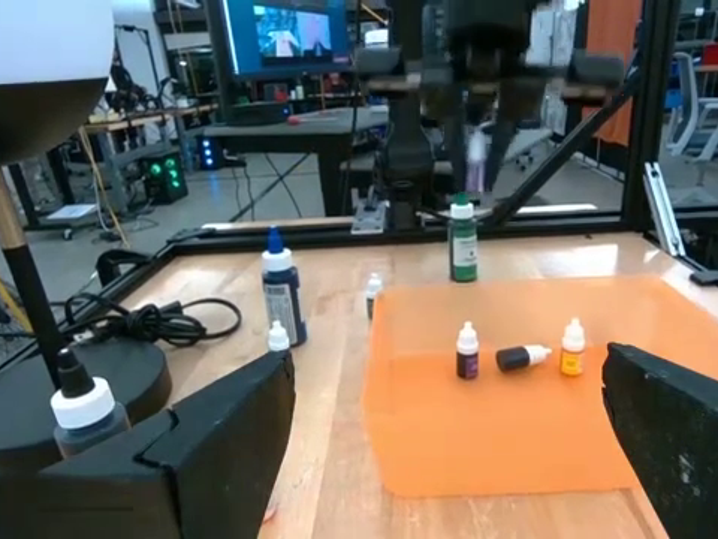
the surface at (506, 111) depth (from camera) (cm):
32
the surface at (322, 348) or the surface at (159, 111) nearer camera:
surface at (322, 348)
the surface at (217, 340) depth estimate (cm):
50
